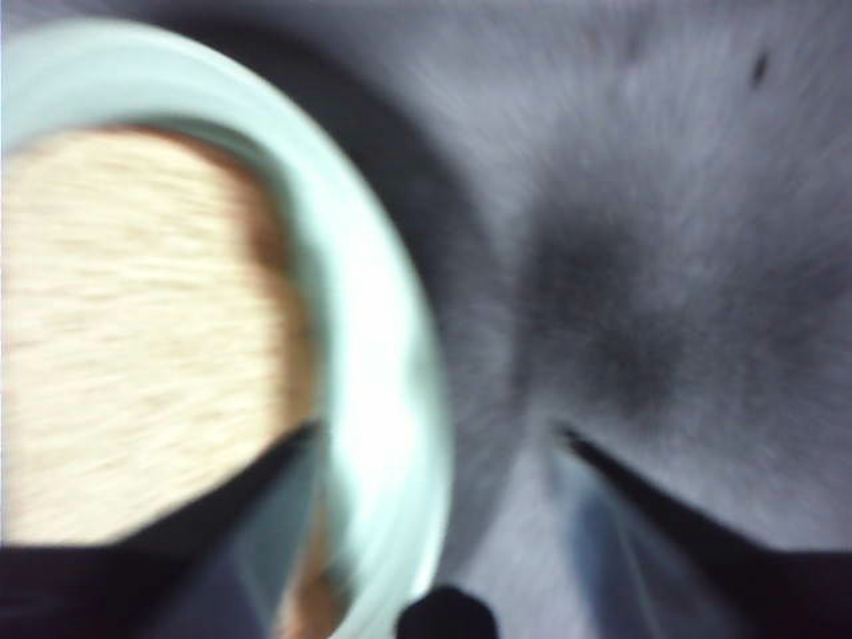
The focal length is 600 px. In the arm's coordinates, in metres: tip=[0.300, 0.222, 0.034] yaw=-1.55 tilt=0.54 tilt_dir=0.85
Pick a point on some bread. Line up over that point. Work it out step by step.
Bread: pixel (135, 334)
Spot straight below the gripper: (475, 414)
Error right in the image ~ -0.097 m
Error up in the image ~ 0.020 m
Image right, in the arm's axes = (cos(yaw), sin(yaw)) = (cos(-1.55), sin(-1.55)) = (0.021, -1.000)
Image up, in the arm's axes = (-sin(yaw), cos(yaw)) = (1.000, 0.021)
Move = error right * image right + error up * image up = -0.097 * (0.021, -1.000) + 0.020 * (1.000, 0.021) = (0.018, 0.097) m
Goal = tip + move = (0.300, 0.222) + (0.018, 0.097) = (0.318, 0.319) m
Distance to move = sqrt(0.018**2 + 0.097**2) = 0.099 m
Lined up already (within 0.02 m)? 0.099 >= 0.02, so no
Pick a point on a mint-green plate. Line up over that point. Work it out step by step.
Mint-green plate: pixel (388, 346)
Spot straight below the gripper: (475, 414)
Error right in the image ~ -0.025 m
Error up in the image ~ 0.018 m
Image right, in the arm's axes = (cos(yaw), sin(yaw)) = (cos(-1.55), sin(-1.55)) = (0.021, -1.000)
Image up, in the arm's axes = (-sin(yaw), cos(yaw)) = (1.000, 0.021)
Move = error right * image right + error up * image up = -0.025 * (0.021, -1.000) + 0.018 * (1.000, 0.021) = (0.017, 0.025) m
Goal = tip + move = (0.300, 0.222) + (0.017, 0.025) = (0.317, 0.247) m
Distance to move = sqrt(0.017**2 + 0.025**2) = 0.030 m
Lined up already (within 0.02 m)? 0.030 >= 0.02, so no
